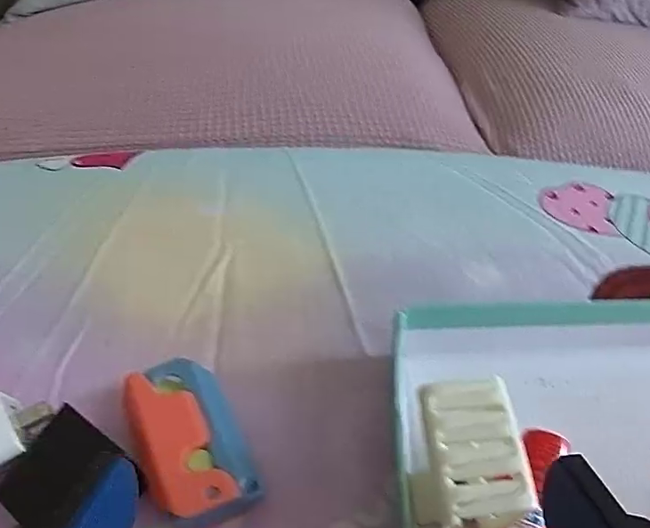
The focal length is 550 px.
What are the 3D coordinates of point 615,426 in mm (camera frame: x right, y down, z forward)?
(129, 70, 210)

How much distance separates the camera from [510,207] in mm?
325

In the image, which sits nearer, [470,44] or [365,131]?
[365,131]

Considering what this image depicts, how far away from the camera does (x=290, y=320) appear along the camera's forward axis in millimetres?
258

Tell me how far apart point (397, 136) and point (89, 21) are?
0.447m

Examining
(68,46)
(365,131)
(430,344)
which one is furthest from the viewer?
(68,46)

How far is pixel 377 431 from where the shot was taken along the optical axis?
0.217 meters

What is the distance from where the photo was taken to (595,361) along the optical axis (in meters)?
0.236

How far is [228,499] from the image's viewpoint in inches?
7.02

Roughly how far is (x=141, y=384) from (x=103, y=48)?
18.12 inches

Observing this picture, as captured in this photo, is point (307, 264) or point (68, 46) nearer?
point (307, 264)

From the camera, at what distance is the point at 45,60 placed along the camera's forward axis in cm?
52.7

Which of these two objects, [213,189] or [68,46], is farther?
[68,46]

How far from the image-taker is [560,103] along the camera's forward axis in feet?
1.533

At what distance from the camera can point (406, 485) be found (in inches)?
6.76

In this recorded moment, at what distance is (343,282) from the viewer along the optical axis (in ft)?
0.899

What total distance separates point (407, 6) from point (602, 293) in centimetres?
63.1

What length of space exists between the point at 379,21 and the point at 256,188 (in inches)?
15.30

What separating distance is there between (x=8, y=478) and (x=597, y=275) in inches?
11.99

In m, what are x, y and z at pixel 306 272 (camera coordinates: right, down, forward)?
(-0.009, 0.004, 0.281)

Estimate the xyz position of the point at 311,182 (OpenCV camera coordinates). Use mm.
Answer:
(-9, -51, 339)

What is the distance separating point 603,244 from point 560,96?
23.7 cm

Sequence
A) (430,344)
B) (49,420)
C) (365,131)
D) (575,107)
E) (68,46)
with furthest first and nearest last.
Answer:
(68,46), (575,107), (365,131), (430,344), (49,420)
